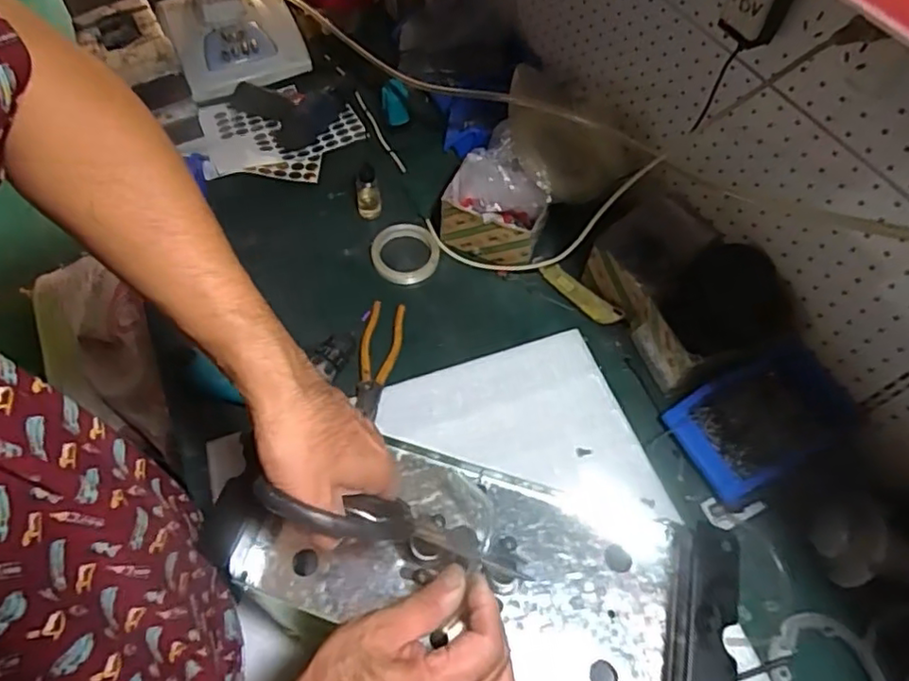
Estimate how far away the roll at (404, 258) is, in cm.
94.1
